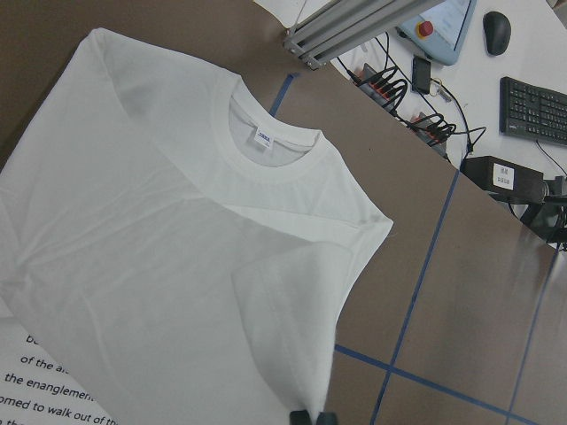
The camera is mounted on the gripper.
which one closer to camera, pixel x=281, y=47 or pixel x=157, y=110?
Pixel x=157, y=110 is nearer the lens.
